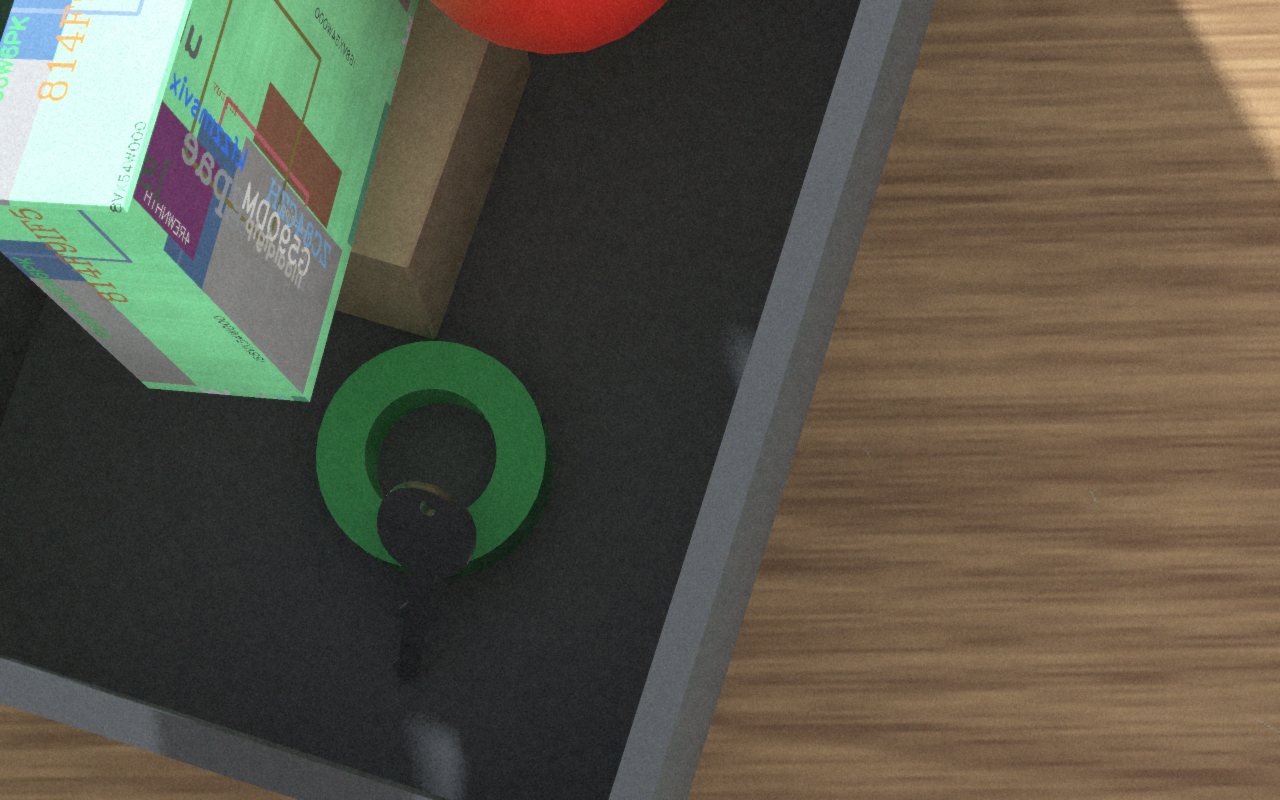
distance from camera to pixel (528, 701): 25.8 in.
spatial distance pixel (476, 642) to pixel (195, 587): 2.8 in.
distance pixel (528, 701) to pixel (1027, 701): 4.7 in.
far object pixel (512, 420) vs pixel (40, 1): Pixel (512, 420).
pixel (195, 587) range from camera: 26.2 in.
